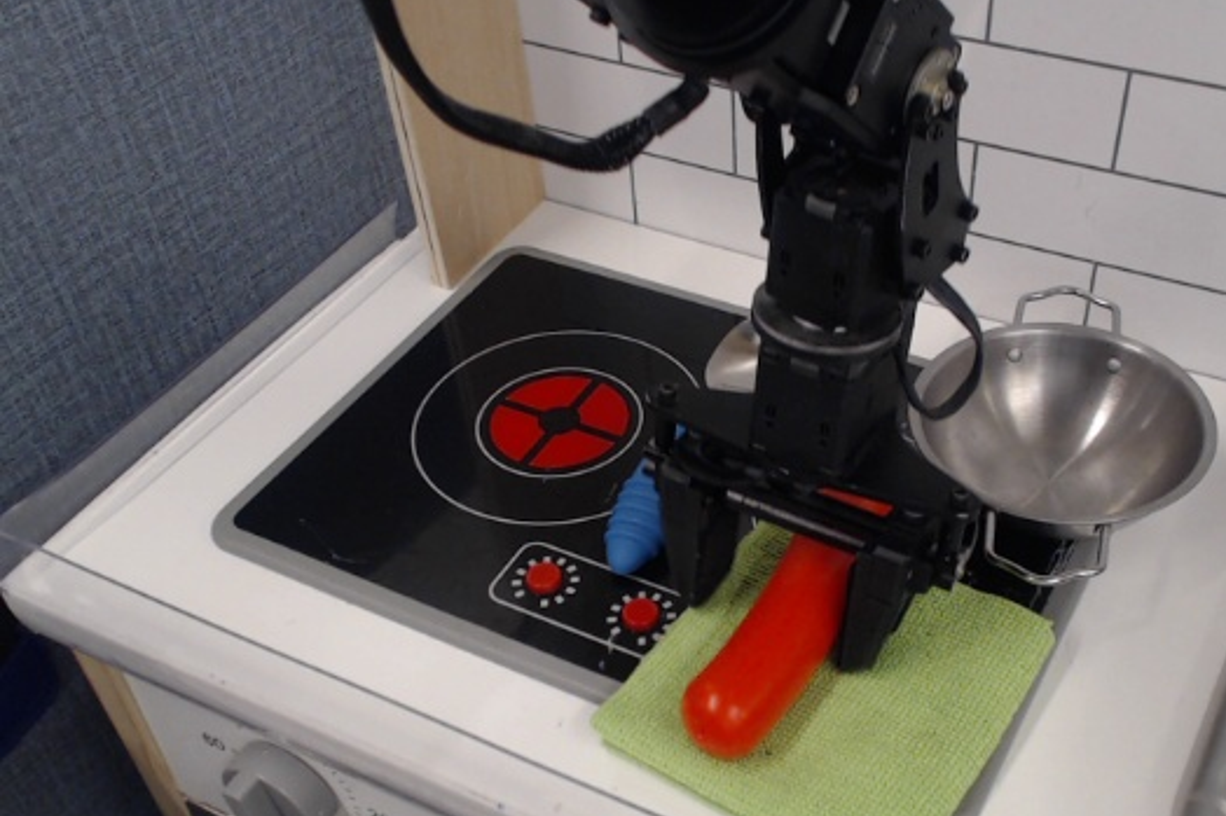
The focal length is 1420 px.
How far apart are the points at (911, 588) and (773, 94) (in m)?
0.15
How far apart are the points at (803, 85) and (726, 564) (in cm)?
19.4
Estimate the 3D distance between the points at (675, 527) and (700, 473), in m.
0.02
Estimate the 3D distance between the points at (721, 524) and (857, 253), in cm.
11.7
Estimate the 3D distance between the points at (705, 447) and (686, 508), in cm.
1.8
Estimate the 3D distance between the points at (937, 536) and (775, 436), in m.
0.06
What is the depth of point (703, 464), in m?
0.41
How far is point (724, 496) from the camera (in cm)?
41.7
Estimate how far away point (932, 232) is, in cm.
34.9
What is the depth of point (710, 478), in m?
0.41
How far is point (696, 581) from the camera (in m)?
0.43
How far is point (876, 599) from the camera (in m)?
0.40
